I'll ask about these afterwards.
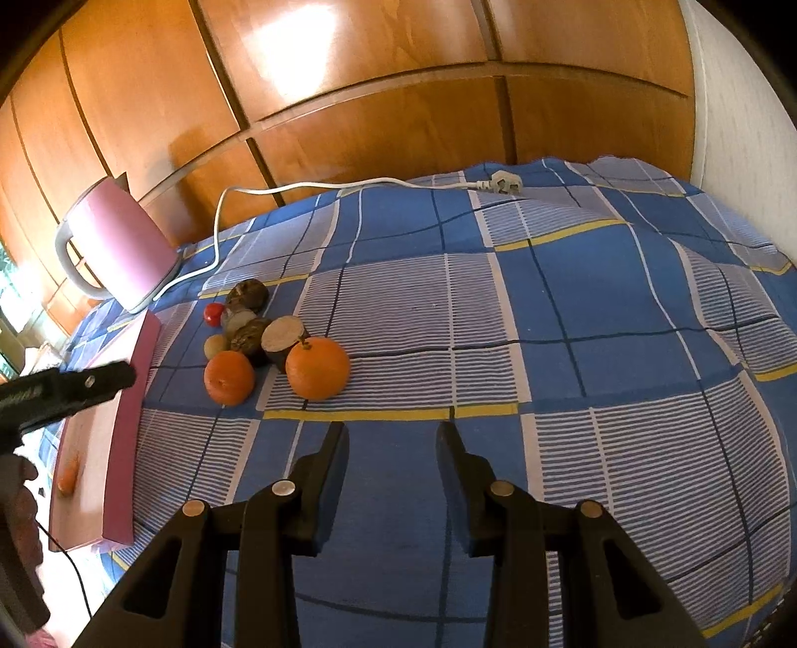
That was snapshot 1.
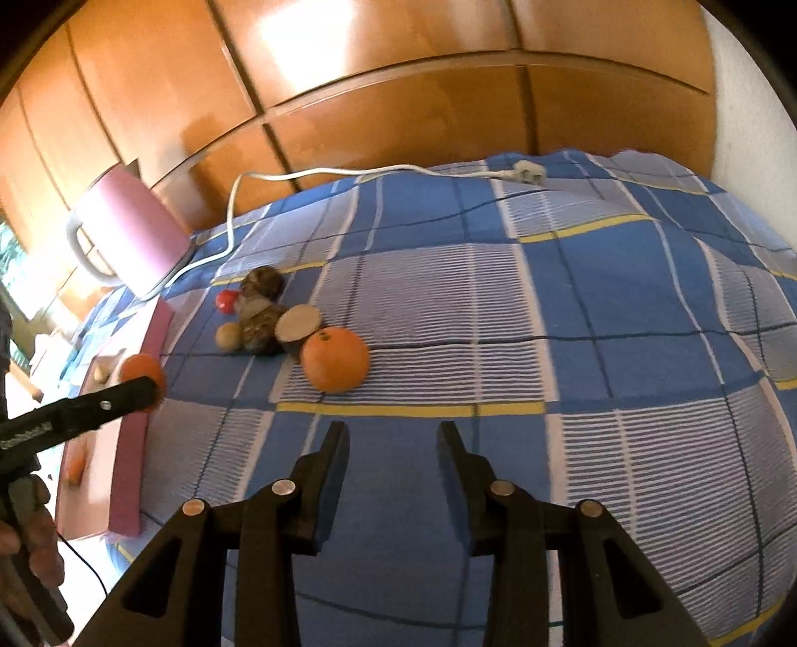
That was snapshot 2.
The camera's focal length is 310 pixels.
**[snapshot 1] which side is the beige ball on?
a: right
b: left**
b

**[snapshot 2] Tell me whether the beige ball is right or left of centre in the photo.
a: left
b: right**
a

